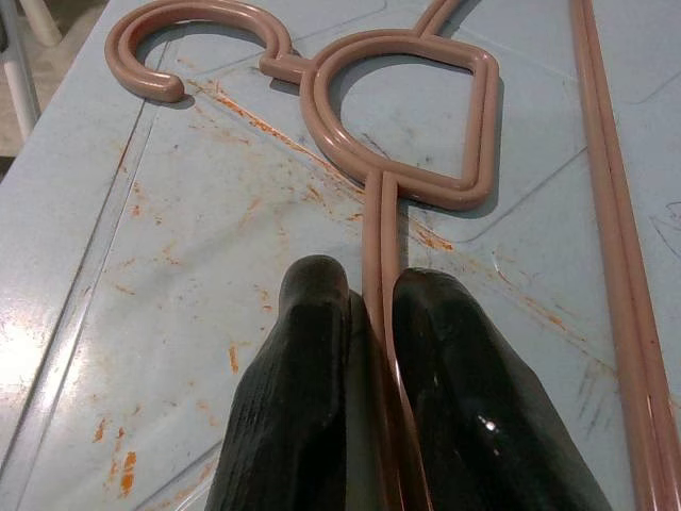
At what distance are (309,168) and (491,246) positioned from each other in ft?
0.19

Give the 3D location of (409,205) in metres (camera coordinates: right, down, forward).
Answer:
(0.019, -0.015, 0.130)

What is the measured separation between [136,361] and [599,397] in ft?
0.35

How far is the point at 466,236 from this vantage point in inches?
4.91

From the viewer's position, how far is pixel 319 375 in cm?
6.3

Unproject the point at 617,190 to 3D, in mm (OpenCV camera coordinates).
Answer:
(86, -21, 135)

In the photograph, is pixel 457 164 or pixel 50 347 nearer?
pixel 50 347

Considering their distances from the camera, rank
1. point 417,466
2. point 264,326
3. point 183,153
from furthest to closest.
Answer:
1. point 183,153
2. point 264,326
3. point 417,466

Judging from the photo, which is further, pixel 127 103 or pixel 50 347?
pixel 127 103

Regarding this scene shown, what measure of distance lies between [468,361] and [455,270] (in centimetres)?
5.6

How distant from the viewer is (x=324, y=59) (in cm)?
15.3

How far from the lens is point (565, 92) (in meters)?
0.17

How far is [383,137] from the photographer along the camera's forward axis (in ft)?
0.47

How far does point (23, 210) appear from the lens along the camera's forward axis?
116 mm

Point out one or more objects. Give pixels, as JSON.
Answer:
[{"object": "hanger", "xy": [427, 128]}]

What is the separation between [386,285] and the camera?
10.9 centimetres

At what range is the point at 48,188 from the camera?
0.397 feet

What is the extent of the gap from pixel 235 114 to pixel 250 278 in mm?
63
